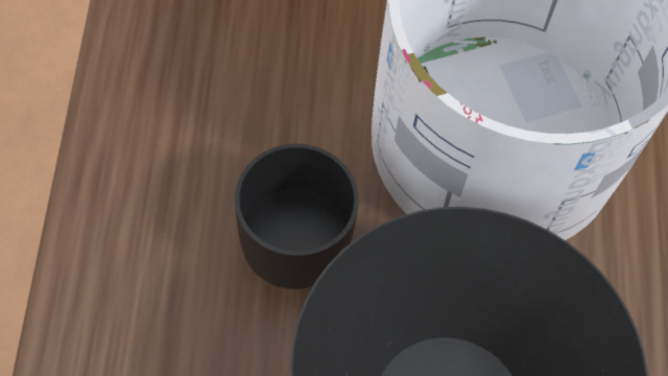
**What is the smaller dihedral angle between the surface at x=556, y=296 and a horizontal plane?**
59°.

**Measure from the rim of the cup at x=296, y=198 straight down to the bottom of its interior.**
4.1 cm.

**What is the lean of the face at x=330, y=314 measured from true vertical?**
30°.

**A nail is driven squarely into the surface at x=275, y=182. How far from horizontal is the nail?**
3°.

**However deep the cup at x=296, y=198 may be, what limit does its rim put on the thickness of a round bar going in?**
5.4 cm.

